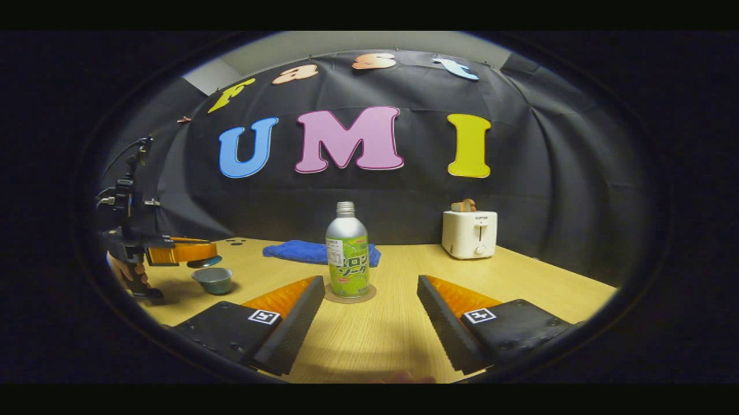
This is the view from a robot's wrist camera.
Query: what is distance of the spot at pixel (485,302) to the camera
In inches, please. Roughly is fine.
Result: 3
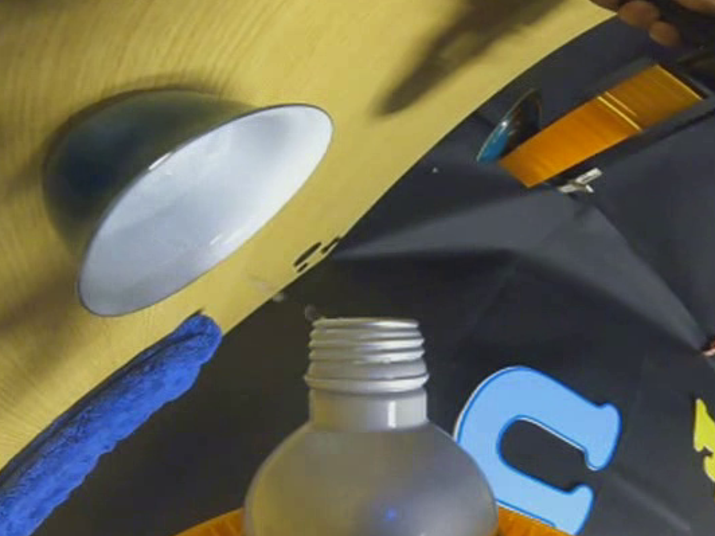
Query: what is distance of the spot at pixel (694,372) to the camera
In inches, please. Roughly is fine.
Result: 23
